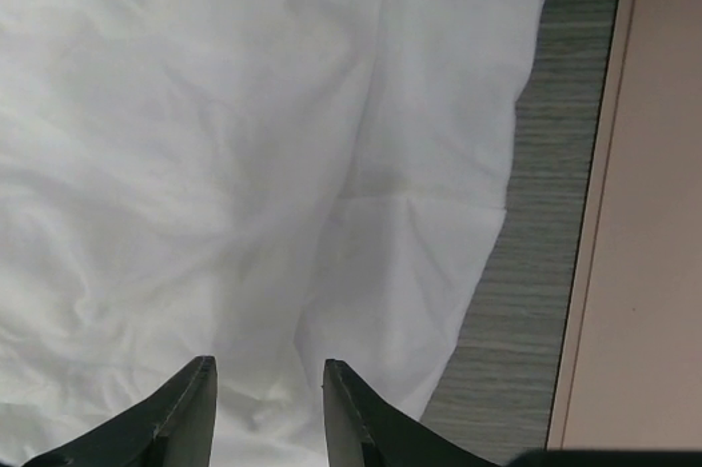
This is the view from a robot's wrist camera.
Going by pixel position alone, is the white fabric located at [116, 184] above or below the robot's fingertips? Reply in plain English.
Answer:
In the picture, the white fabric located at [116, 184] is above the robot's fingertips.
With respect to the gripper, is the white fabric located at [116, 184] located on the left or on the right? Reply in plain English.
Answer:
Compared with the jaws, the white fabric is off to the left.
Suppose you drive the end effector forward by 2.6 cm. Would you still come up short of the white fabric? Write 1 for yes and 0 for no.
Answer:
1
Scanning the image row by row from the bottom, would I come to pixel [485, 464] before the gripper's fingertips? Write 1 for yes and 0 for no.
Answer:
1.
